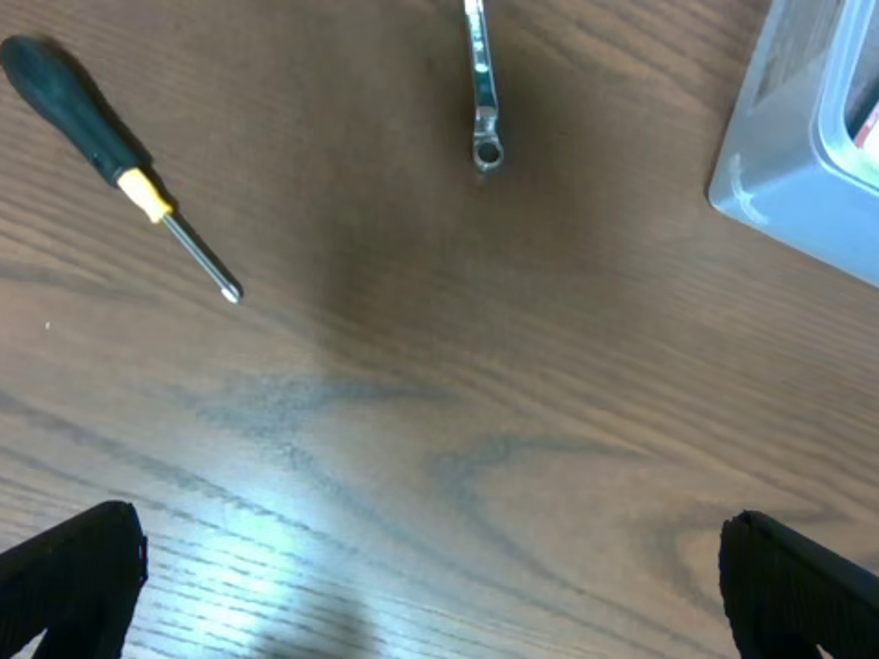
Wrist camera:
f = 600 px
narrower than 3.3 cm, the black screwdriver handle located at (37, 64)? yep
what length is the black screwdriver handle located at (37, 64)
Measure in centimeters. approximately 7.7 cm
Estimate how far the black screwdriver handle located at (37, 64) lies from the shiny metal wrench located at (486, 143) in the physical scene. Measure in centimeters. approximately 20.3 cm
